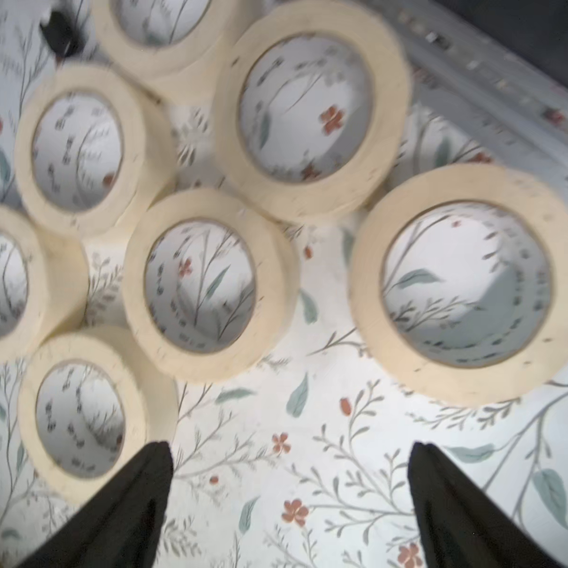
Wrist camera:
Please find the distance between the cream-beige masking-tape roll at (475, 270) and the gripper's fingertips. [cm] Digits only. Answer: 16.1
